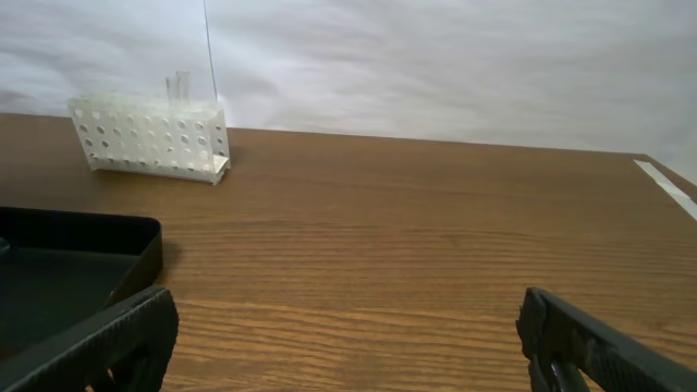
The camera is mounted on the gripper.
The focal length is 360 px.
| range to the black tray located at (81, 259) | 335 millimetres. |
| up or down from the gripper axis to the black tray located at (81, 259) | Down. |
